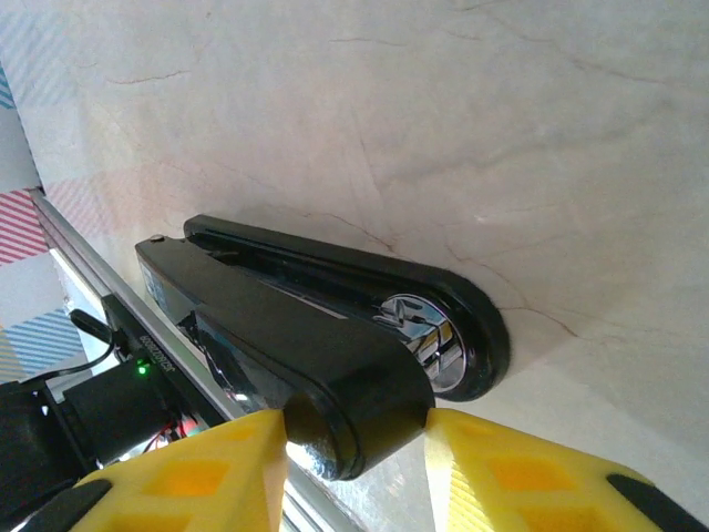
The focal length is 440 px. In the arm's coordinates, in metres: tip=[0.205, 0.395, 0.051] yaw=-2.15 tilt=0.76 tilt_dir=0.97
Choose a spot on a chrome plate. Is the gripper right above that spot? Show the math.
Chrome plate: pixel (427, 331)
Going straight down, the gripper lands at: (356, 431)
Offset right in the image ≈ -0.004 m
Offset up in the image ≈ 0.009 m
Image right, in the arm's axes = (cos(yaw), sin(yaw)) = (cos(-2.15), sin(-2.15)) = (-0.547, -0.837)
Image up, in the arm's axes = (-sin(yaw), cos(yaw)) = (0.837, -0.547)
Move = offset right × image right + offset up × image up = -0.004 × (-0.547, -0.837) + 0.009 × (0.837, -0.547) = (0.010, -0.002) m
New position = tip + move = (0.205, 0.395) + (0.010, -0.002) = (0.215, 0.393) m
Length of the move = √(0.010² + (-0.002)²) = 0.010 m
Lined up (within 0.02 m)? 0.010 < 0.02, so yes
